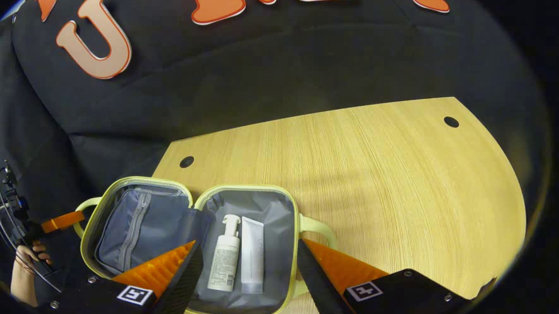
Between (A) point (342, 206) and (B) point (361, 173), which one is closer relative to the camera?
(A) point (342, 206)

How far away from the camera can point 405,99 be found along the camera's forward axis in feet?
1.78

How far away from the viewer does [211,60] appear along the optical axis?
1.346 feet

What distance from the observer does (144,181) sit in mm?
386

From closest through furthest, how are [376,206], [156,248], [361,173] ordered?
1. [156,248]
2. [376,206]
3. [361,173]

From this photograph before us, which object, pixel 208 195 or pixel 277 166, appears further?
pixel 277 166

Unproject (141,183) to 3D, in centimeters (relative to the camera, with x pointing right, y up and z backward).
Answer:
(-31.5, -7.0, -38.4)

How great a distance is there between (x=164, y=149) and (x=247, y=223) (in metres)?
0.56

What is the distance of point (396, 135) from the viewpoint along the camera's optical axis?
1.588 feet

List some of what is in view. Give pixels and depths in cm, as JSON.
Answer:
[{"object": "white pump bottle", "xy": [225, 253], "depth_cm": 29.5}, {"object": "white tube", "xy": [252, 256], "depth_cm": 29.5}, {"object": "pale green suitcase", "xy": [242, 188], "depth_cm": 38.8}, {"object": "wooden table", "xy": [375, 177], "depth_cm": 41.7}]

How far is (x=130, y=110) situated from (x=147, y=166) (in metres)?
0.29

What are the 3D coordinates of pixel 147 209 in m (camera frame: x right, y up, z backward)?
(-0.278, -0.130, -0.353)

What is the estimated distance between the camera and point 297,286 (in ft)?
0.82

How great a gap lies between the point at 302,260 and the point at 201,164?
0.52 metres

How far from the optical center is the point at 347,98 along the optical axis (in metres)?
0.54

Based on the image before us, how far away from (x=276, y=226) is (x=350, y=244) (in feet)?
0.48

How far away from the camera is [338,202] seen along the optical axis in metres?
0.40

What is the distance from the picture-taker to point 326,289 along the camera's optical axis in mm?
83
